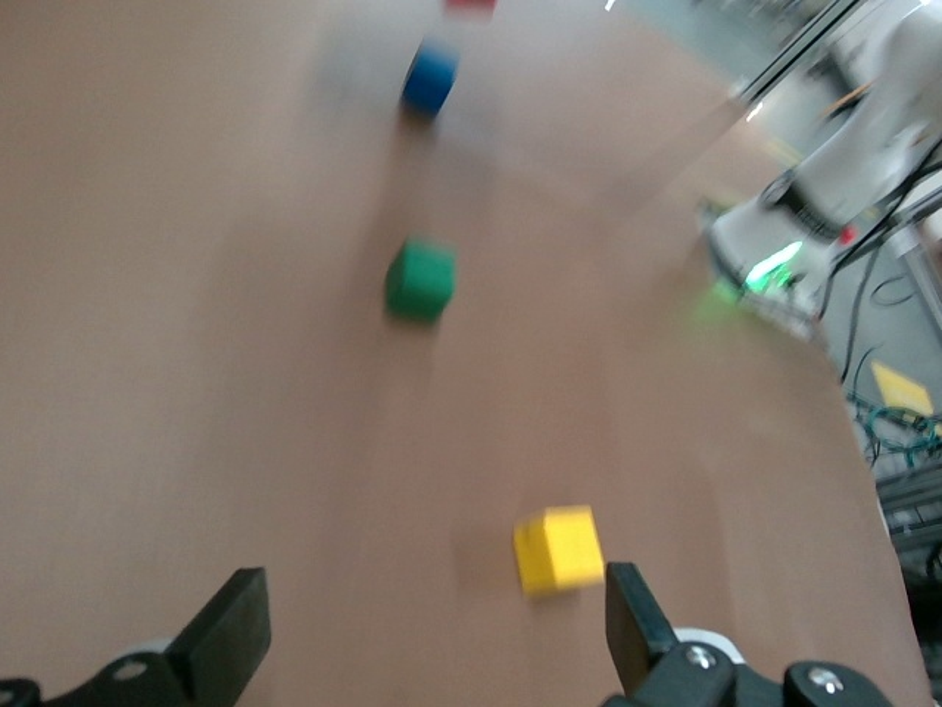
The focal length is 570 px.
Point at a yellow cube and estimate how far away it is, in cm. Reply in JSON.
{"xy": [557, 548], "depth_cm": 44.3}
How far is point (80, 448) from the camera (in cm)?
35.9
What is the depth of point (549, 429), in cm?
56.3
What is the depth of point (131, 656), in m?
0.106
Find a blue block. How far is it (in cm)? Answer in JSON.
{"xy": [433, 69], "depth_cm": 68.1}
